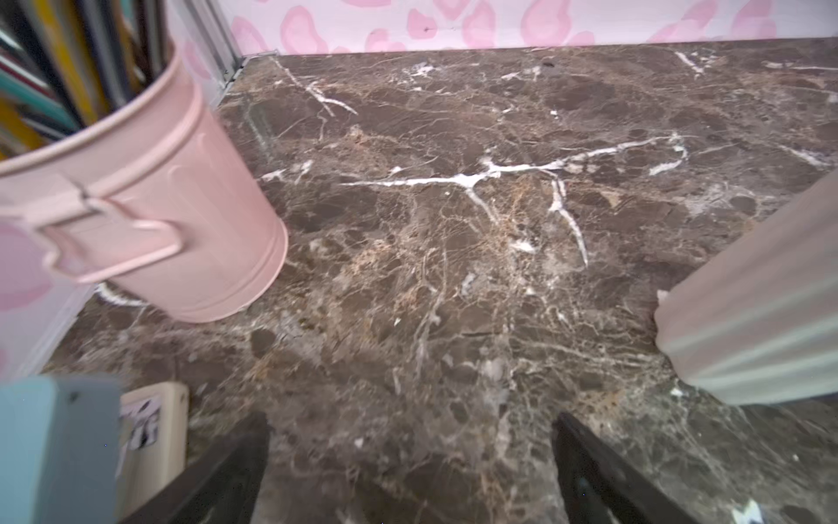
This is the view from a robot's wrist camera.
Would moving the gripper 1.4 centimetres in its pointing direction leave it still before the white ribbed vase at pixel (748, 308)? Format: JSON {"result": true}
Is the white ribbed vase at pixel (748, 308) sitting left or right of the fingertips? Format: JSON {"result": "right"}
